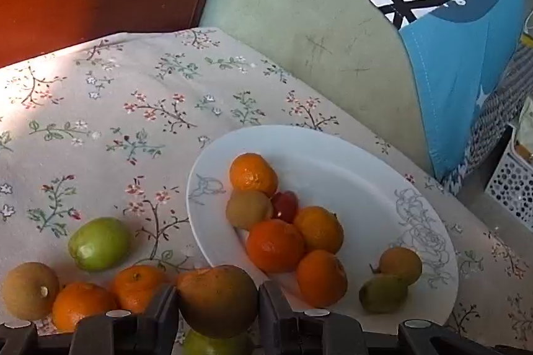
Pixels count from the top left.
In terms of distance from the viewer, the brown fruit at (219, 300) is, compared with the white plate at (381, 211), closer.
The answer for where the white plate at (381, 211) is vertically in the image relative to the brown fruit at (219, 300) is up.
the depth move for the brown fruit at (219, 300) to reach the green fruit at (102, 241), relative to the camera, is farther
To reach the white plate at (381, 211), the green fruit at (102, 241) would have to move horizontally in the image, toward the right.
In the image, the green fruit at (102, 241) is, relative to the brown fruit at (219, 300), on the left.
